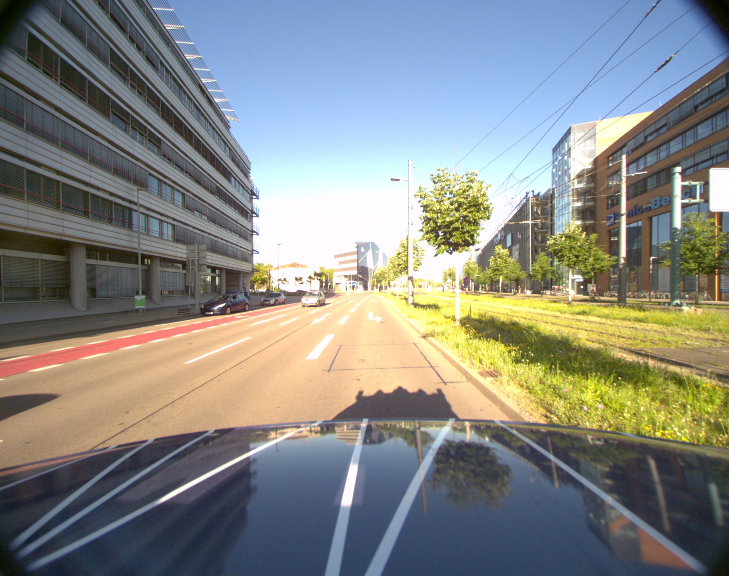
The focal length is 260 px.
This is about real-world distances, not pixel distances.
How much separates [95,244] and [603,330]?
26.4 m

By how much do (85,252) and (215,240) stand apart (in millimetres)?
14740

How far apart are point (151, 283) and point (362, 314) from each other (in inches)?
691

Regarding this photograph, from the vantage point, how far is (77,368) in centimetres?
618

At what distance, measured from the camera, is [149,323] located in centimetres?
1438

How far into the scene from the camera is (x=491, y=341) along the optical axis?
293 inches

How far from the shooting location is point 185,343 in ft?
28.7

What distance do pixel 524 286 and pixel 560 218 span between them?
2081 centimetres

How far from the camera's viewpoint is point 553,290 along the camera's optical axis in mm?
49860

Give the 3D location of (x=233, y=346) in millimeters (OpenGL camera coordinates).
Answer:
(-4185, -1736, -8077)

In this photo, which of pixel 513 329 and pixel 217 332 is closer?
pixel 513 329

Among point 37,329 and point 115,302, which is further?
point 115,302

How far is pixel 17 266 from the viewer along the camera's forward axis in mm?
12392

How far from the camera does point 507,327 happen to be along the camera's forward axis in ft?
33.1

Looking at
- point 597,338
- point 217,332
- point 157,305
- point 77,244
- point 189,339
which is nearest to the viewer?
point 597,338

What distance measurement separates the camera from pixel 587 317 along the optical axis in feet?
47.2

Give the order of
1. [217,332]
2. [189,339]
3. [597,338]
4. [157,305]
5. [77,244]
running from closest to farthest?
[597,338], [189,339], [217,332], [77,244], [157,305]

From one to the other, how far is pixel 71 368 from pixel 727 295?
152 feet

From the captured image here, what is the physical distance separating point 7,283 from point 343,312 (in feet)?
54.2

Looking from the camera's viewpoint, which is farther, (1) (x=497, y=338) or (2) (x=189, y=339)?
(2) (x=189, y=339)

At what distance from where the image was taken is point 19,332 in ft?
35.9

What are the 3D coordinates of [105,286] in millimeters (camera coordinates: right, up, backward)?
(-17126, 273, -16823)

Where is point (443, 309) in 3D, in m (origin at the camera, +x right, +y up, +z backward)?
(4.97, -1.22, -16.46)
